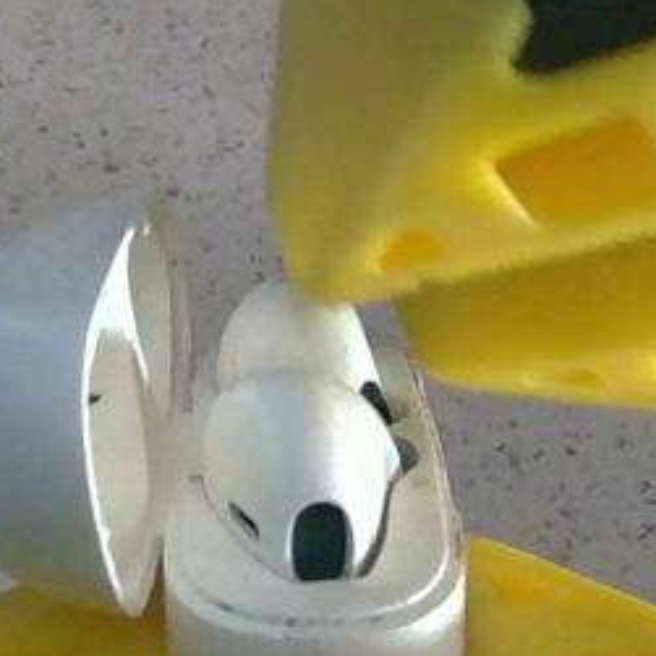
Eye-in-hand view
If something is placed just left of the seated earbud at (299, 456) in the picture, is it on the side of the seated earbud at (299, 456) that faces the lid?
Yes
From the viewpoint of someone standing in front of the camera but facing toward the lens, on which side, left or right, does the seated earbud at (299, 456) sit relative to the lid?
Left
